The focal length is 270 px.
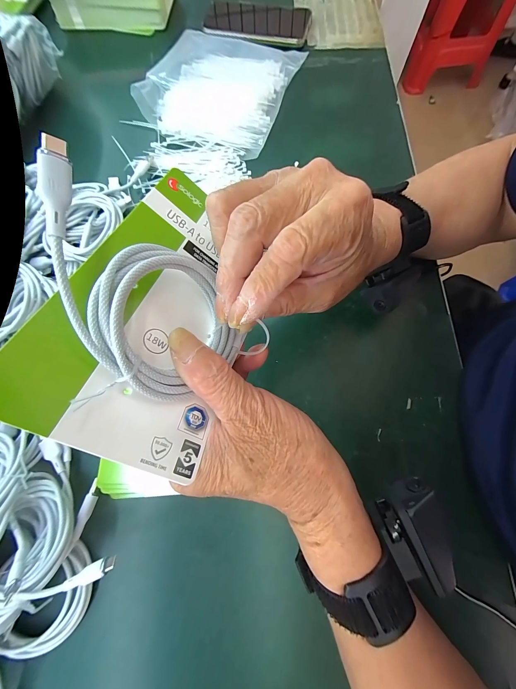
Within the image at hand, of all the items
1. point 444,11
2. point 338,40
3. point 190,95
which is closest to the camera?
point 190,95

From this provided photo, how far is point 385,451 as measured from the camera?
257mm

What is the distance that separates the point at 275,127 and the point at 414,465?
16.60 inches

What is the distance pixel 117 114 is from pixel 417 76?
152.1 cm

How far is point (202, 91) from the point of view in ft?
1.208

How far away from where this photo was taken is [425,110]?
1361 mm

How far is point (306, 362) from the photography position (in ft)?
0.940

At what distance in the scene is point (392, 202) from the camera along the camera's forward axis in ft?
0.732

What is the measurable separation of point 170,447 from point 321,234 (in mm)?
129

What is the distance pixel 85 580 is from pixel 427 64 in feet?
6.427

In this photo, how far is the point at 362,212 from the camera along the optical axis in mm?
137

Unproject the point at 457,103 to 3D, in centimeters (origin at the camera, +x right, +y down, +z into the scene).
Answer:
(98.8, -119.3, 134.0)

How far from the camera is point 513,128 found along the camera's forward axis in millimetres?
1147

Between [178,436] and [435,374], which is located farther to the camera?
[435,374]

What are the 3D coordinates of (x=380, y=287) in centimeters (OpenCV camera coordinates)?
(11.3, -5.2, 24.8)

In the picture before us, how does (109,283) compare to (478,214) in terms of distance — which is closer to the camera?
(109,283)

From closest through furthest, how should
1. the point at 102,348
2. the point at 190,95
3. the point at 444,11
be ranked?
1. the point at 102,348
2. the point at 190,95
3. the point at 444,11

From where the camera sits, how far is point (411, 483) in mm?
178

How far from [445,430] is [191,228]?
0.934ft

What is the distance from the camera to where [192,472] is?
140 millimetres

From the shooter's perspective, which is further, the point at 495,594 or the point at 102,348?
the point at 495,594

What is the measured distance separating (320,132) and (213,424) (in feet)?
1.351

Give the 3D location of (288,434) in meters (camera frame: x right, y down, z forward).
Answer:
(0.017, 0.050, 0.150)
